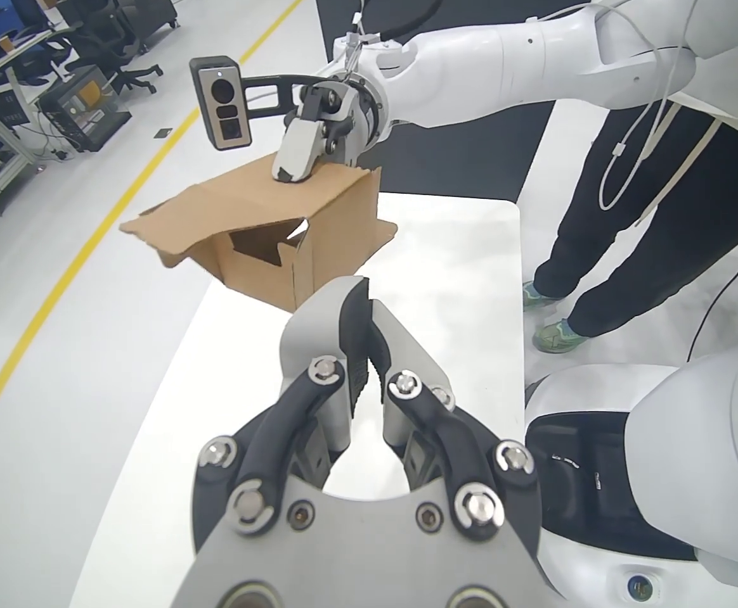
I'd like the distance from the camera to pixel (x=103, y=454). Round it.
1.1 meters
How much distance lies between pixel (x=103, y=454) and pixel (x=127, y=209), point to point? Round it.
1.4 meters
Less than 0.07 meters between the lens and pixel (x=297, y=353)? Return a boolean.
false
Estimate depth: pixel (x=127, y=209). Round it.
1.8 meters
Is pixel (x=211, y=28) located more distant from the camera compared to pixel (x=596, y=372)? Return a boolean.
true
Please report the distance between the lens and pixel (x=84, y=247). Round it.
1.6 meters
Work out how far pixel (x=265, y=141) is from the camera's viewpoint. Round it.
2.0 meters
